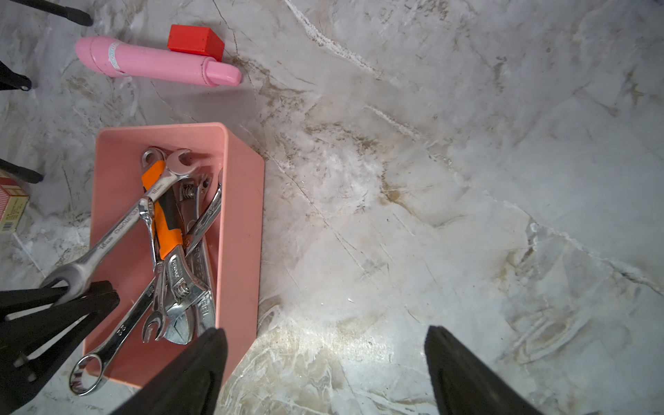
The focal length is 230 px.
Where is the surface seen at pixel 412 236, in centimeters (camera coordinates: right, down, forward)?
(9.0, 3.0, 24.6)

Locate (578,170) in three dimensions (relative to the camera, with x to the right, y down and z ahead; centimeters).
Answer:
(23.2, -3.1, 21.4)

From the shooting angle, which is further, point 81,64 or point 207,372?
point 81,64

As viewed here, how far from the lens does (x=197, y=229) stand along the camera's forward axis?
0.26m

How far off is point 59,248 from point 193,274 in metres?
0.30

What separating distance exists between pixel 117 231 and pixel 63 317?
71 millimetres

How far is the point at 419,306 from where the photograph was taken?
0.24 meters

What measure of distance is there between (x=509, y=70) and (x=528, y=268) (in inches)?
7.13

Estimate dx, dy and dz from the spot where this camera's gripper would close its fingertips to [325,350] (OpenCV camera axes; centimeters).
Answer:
(-0.3, 10.2, 16.9)

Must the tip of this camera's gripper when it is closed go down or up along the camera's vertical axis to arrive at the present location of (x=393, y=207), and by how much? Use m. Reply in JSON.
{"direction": "up", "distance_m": 0.050}

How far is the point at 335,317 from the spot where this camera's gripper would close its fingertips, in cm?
18.0

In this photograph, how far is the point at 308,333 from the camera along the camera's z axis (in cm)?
26.9

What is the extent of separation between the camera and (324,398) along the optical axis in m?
0.26

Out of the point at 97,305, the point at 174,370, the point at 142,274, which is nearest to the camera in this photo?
the point at 174,370

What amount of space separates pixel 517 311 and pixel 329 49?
12.76 inches

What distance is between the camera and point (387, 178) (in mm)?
254

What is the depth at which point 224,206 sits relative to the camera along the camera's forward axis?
0.675 feet

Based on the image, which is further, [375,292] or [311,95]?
[311,95]

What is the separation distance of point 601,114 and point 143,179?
0.46 metres

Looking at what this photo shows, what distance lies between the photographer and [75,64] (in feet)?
1.20

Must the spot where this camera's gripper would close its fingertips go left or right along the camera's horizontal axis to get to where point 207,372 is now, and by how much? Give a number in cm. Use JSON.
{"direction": "left", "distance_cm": 4.2}

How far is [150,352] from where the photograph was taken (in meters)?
0.25

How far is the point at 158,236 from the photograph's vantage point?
0.24 m

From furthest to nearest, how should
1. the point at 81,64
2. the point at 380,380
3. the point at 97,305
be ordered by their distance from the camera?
the point at 81,64 → the point at 380,380 → the point at 97,305

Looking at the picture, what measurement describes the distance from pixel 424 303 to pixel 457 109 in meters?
0.19

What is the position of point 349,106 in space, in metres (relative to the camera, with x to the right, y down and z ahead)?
(0.025, -0.106, 0.266)

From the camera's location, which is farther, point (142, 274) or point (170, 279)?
point (142, 274)
